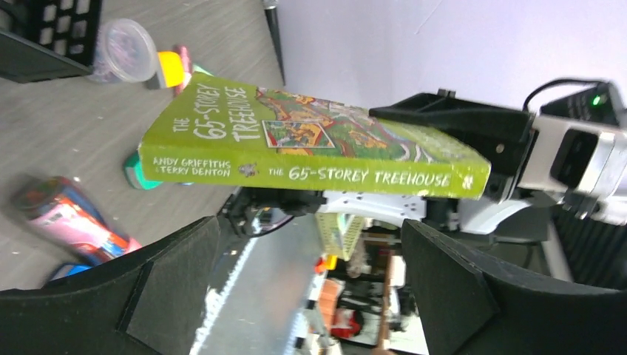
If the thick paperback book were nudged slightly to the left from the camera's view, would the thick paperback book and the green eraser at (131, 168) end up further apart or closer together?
closer together
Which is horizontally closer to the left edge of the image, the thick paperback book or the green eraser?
the green eraser
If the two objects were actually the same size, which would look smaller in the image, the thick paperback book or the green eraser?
the green eraser
